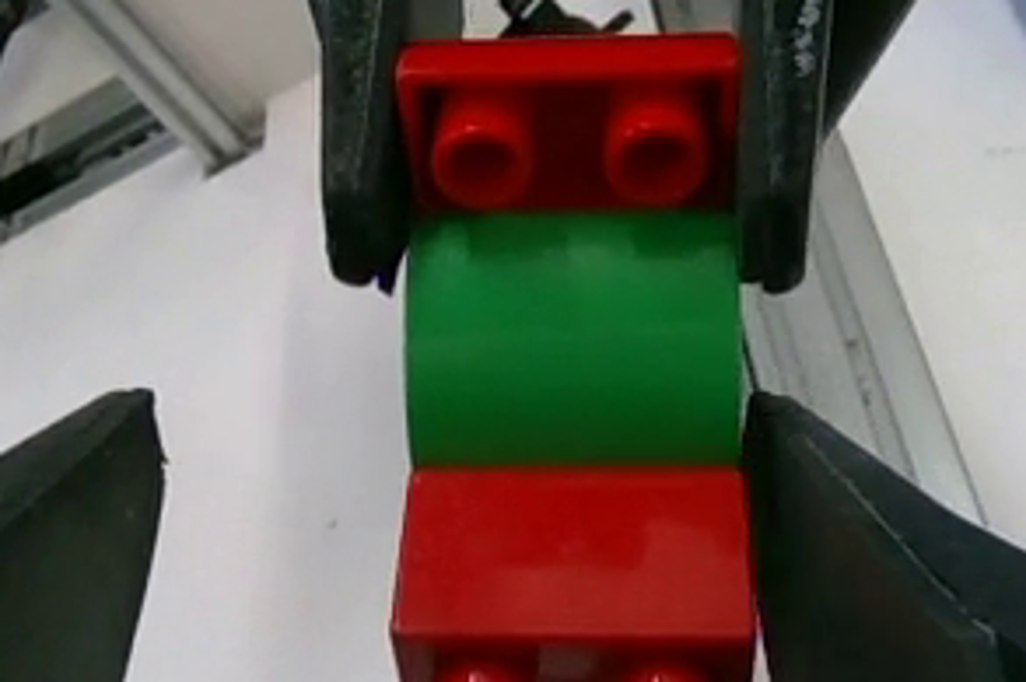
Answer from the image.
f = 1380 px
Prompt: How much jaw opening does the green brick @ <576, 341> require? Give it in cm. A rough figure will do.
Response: Width-wise, the green brick @ <576, 341> comes in at 3 centimeters.

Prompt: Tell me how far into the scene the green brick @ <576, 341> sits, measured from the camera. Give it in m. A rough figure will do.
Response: In camera coordinates, the green brick @ <576, 341> has a depth of 0.13 meters.

